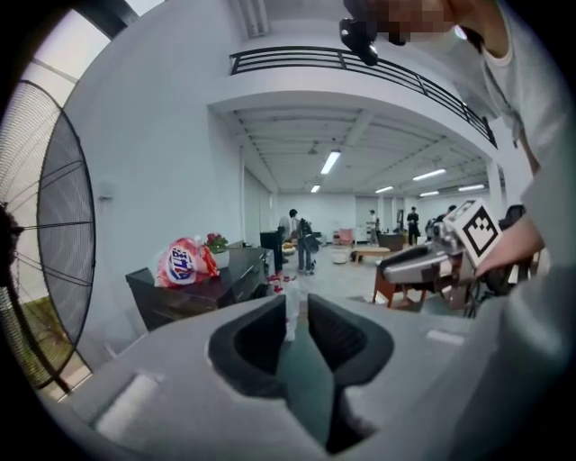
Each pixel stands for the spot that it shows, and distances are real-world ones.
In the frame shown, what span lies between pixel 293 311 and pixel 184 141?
174.1cm

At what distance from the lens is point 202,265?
372mm

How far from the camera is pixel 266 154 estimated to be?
111.75 inches

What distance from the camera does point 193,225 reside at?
3.623 ft

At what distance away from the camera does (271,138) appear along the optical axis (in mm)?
2222

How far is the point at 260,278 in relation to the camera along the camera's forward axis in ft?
2.053

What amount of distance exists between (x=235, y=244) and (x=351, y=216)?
13.442 ft

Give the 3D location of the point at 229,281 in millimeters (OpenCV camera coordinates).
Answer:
(-199, 172, 405)

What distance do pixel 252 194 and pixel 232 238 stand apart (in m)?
1.708

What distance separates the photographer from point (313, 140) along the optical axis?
230.3 centimetres

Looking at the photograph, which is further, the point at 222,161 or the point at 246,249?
the point at 222,161

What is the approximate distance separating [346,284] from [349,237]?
8.681 ft

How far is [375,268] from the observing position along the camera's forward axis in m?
2.792

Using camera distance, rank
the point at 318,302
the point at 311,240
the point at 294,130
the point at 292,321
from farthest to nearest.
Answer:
the point at 311,240 → the point at 294,130 → the point at 292,321 → the point at 318,302

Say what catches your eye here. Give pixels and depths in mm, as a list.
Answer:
- machine (208,293): 322 mm

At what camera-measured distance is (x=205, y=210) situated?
128.1 centimetres

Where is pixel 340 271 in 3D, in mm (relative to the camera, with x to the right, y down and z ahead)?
(1121, 960, 2881)

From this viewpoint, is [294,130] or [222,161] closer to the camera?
[222,161]
